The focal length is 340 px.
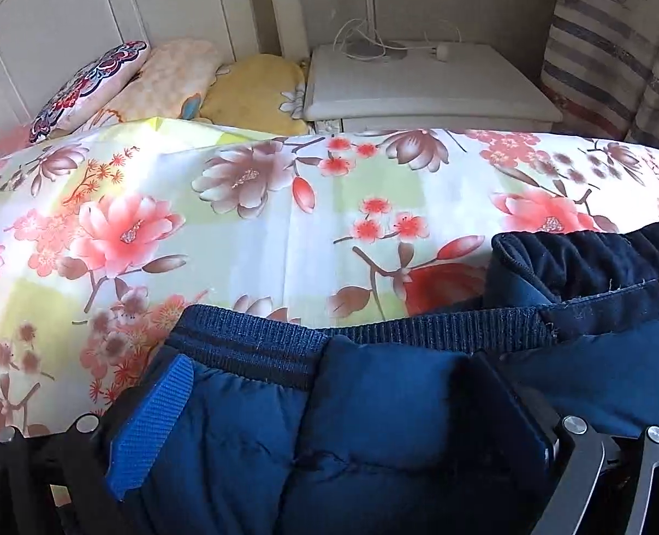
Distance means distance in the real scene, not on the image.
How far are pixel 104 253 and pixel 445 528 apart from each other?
0.803ft

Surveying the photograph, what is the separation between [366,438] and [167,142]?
276 mm

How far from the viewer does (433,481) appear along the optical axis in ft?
0.30

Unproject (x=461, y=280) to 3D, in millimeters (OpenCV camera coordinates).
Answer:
(68, 7, 166)

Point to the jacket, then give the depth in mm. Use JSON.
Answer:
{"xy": [380, 446], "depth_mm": 100}

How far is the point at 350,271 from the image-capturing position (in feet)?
0.58

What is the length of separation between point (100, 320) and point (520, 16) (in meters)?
1.12

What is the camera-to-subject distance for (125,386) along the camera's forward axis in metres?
0.15

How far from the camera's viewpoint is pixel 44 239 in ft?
0.59

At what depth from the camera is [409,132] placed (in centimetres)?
24.3

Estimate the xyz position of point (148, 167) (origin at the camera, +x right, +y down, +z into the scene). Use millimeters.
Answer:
(-150, -82, 243)

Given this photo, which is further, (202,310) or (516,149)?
(516,149)

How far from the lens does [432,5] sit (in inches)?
26.26

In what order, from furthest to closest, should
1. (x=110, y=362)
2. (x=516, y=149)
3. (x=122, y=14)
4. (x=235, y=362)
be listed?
1. (x=122, y=14)
2. (x=516, y=149)
3. (x=110, y=362)
4. (x=235, y=362)

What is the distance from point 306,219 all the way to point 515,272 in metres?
0.12

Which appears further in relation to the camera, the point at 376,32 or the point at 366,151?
the point at 376,32

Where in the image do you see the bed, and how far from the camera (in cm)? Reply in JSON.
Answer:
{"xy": [135, 238], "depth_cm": 20.8}

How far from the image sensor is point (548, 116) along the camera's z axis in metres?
0.53

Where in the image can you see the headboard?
(52, 9)

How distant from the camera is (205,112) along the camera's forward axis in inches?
24.86
